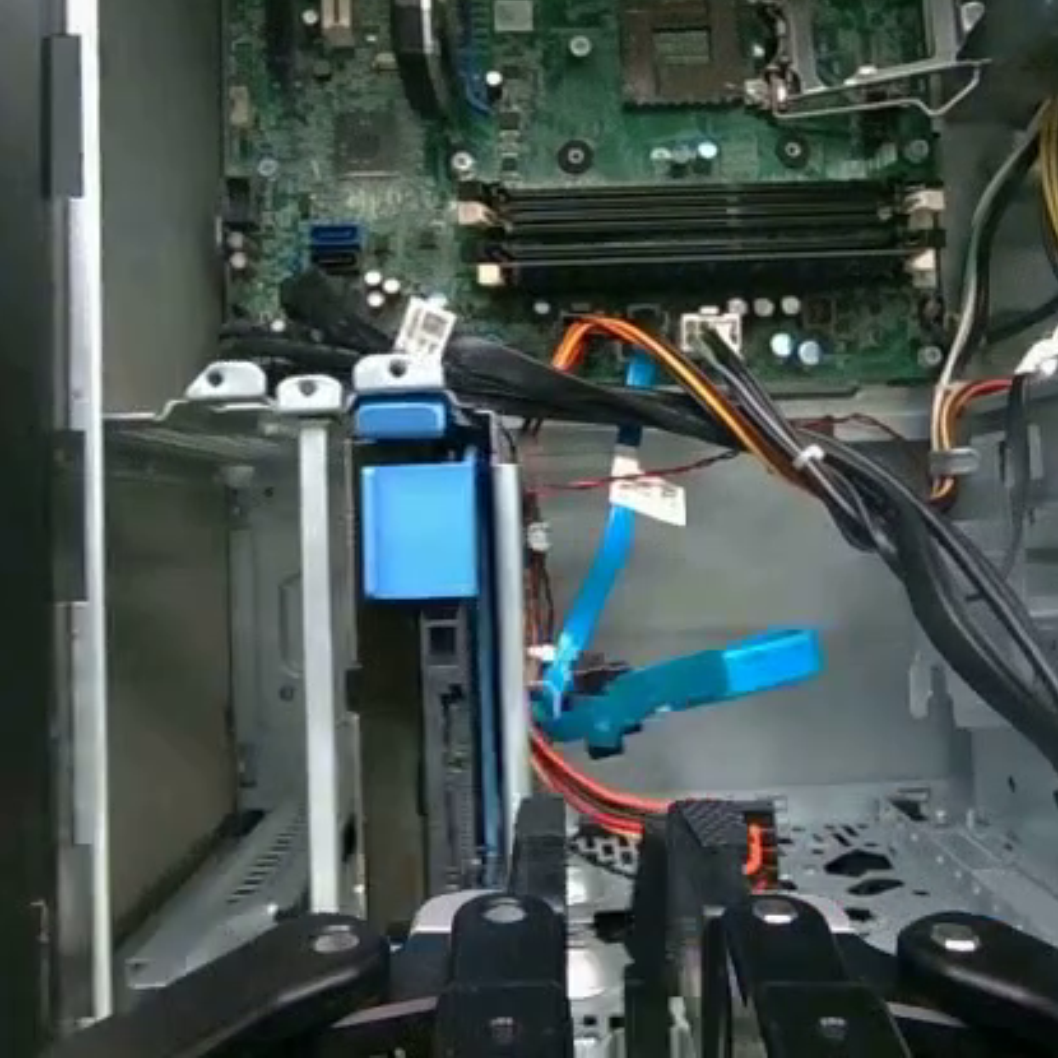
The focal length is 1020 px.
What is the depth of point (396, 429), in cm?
19.6
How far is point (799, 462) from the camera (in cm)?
28.3
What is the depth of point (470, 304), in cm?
34.2
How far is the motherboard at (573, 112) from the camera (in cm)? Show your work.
Physical size ≈ 23.9 cm
Edge pixels: (225, 112), (926, 112)
Apparent size = 926 - 225 = 701 px
Depth = focal length × physical size / apparent size = 1020 × 23.9 / 701 = 34.8 cm
